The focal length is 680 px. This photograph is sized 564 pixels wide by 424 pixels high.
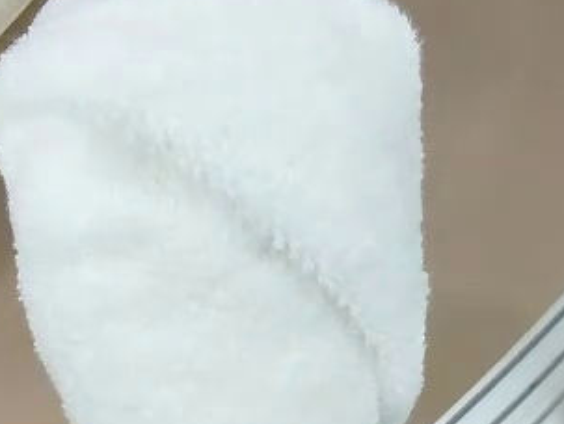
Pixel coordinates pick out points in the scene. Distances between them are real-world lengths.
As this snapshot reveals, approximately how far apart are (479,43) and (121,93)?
328mm

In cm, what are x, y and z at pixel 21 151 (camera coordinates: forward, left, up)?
(9.1, 3.7, 0.9)

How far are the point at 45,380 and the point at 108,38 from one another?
0.989 feet

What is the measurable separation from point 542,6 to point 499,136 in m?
0.088

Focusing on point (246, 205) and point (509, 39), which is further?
point (509, 39)

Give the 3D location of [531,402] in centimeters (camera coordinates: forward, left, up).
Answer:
(54.7, -22.1, -16.0)

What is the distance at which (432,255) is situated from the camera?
373 mm

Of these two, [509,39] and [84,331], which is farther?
[509,39]

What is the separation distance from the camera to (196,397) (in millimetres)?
93

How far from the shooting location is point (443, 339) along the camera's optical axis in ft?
1.231

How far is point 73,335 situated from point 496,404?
1.698ft

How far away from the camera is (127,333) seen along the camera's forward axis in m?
0.091

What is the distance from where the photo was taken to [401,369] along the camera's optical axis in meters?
0.106

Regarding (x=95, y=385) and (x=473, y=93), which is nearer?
(x=95, y=385)

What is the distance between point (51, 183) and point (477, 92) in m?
0.326

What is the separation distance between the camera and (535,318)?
38.3cm

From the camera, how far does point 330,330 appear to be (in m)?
0.095

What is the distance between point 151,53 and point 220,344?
4.1 cm

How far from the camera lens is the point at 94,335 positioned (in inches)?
3.62

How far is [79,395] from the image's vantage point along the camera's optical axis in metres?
0.096

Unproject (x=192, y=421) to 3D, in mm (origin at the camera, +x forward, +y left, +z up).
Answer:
(94, 13, -30)
